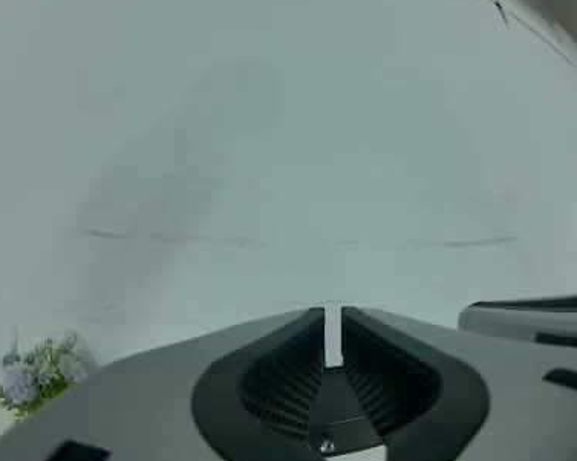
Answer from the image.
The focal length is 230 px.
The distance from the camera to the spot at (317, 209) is 396 mm.
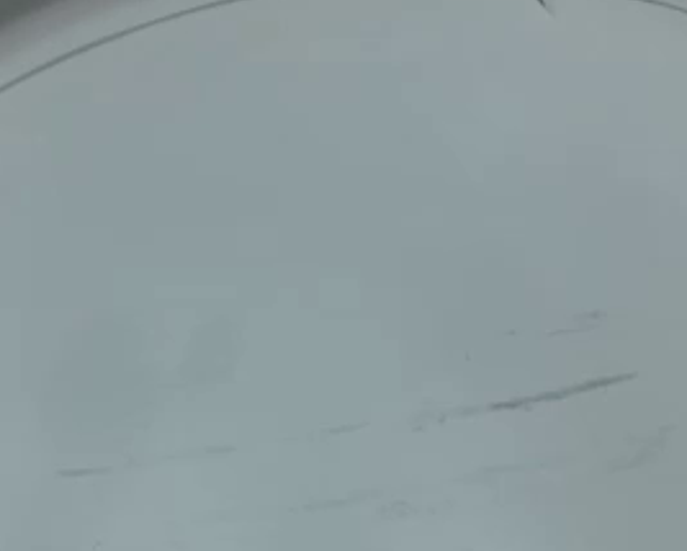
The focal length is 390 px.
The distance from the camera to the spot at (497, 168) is 730 mm.
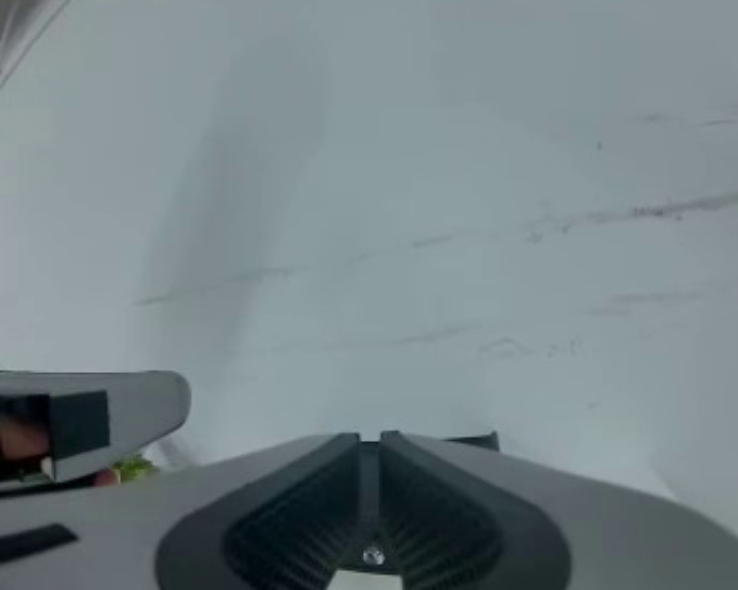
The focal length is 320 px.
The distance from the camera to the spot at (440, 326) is 355 mm.
